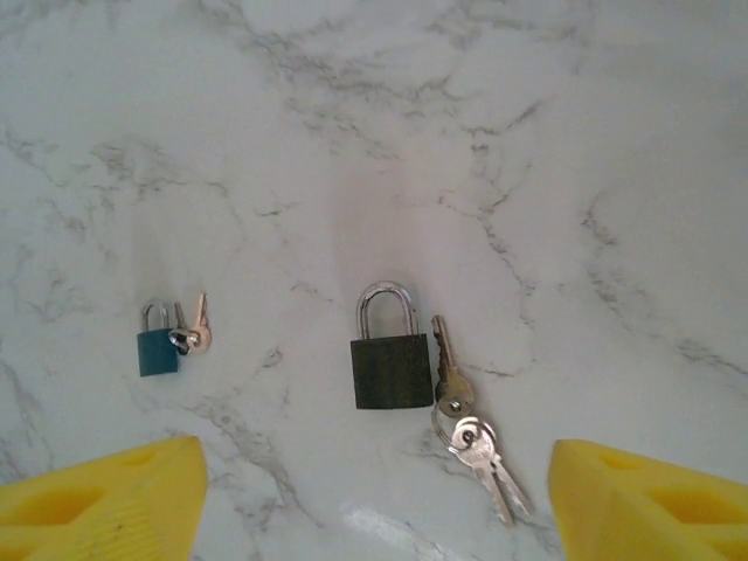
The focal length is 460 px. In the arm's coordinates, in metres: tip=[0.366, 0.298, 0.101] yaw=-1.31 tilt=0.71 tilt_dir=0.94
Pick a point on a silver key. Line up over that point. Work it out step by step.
Silver key: pixel (473, 437)
Where the gripper would land: (491, 402)
Offset right in the image ≈ -0.007 m
Offset up in the image ≈ -0.013 m
Image right, in the arm's axes = (cos(yaw), sin(yaw)) = (cos(-1.31), sin(-1.31)) = (0.258, -0.966)
Image up, in the arm's axes = (-sin(yaw), cos(yaw)) = (0.966, 0.258)
Move = offset right × image right + offset up × image up = -0.007 × (0.258, -0.966) + (-0.013) × (0.966, 0.258) = (-0.014, 0.003) m
Goal = tip + move = (0.366, 0.298) + (-0.014, 0.003) = (0.352, 0.301) m
Length of the move = √((-0.014)² + 0.003²) = 0.014 m
Lined up before the move (within 0.02 m)? 0.014 < 0.02, so yes
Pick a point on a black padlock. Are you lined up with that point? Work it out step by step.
Black padlock: pixel (390, 365)
Where the gripper would land: (491, 402)
Offset right in the image ≈ -0.035 m
Offset up in the image ≈ 0.013 m
Image right, in the arm's axes = (cos(yaw), sin(yaw)) = (cos(-1.31), sin(-1.31)) = (0.258, -0.966)
Image up, in the arm's axes = (-sin(yaw), cos(yaw)) = (0.966, 0.258)
Move = offset right × image right + offset up × image up = -0.035 × (0.258, -0.966) + 0.013 × (0.966, 0.258) = (0.004, 0.037) m
Goal = tip + move = (0.366, 0.298) + (0.004, 0.037) = (0.370, 0.335) m
Length of the move = √(0.004² + 0.037²) = 0.037 m
Lined up (within 0.02 m)? 0.037 ≥ 0.02, so no
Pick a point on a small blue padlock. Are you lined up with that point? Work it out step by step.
Small blue padlock: pixel (157, 353)
Where the gripper would land: (491, 402)
Offset right in the image ≈ -0.176 m
Offset up in the image ≈ 0.014 m
Image right, in the arm's axes = (cos(yaw), sin(yaw)) = (cos(-1.31), sin(-1.31)) = (0.258, -0.966)
Image up, in the arm's axes = (-sin(yaw), cos(yaw)) = (0.966, 0.258)
Move = offset right × image right + offset up × image up = -0.176 × (0.258, -0.966) + 0.014 × (0.966, 0.258) = (-0.032, 0.174) m
Goal = tip + move = (0.366, 0.298) + (-0.032, 0.174) = (0.334, 0.472) m
Length of the move = √((-0.032)² + 0.174²) = 0.177 m
Lined up (within 0.02 m)? 0.177 ≥ 0.02, so no
